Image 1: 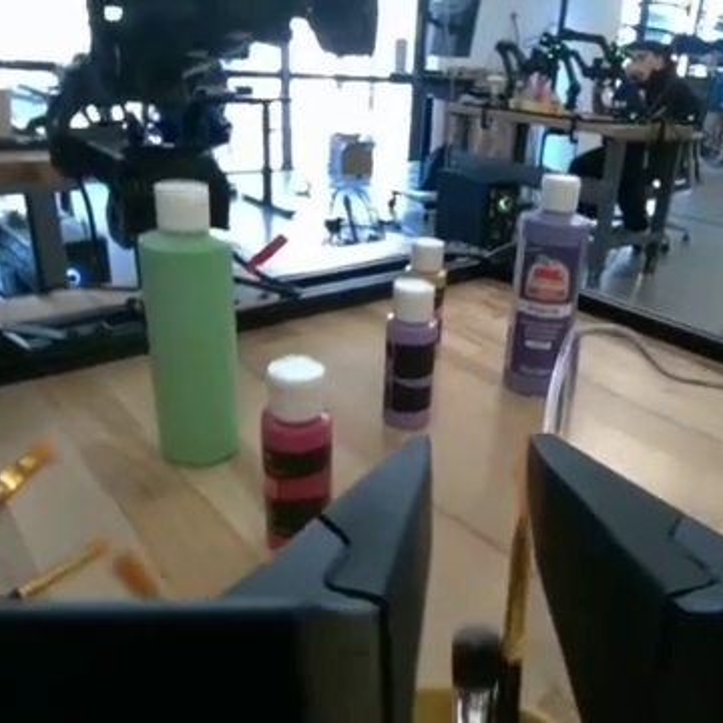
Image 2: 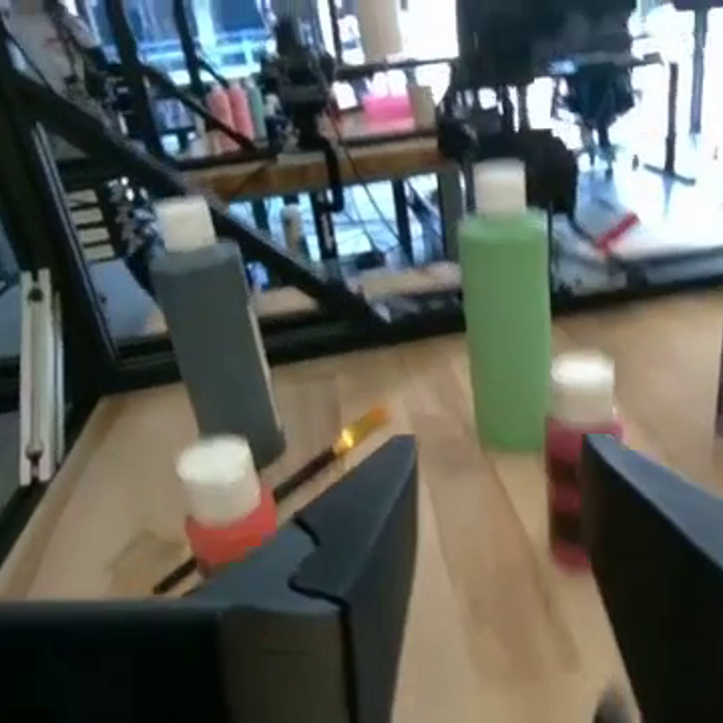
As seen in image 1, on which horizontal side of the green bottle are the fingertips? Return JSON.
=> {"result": "right"}
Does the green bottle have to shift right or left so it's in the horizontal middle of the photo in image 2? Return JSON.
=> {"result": "left"}
